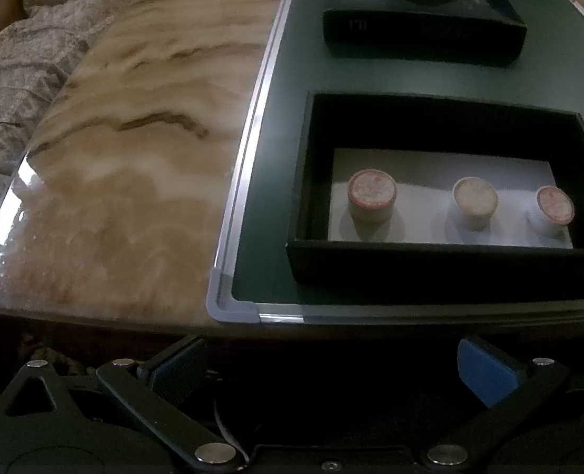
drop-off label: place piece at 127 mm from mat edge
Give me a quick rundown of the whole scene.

A brown marbled table has a dark green mat with a light grey border on it. On the mat is an open black box with a pale bottom holding three small round pieces, and another black object sits behind it. Dark gripper parts show along the bottom edge.

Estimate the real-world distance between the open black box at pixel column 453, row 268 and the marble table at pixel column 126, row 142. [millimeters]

~374mm.

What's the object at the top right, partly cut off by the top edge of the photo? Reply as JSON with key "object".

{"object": "black box-like object"}

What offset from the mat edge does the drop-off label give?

127 mm

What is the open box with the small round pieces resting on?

a dark green mat

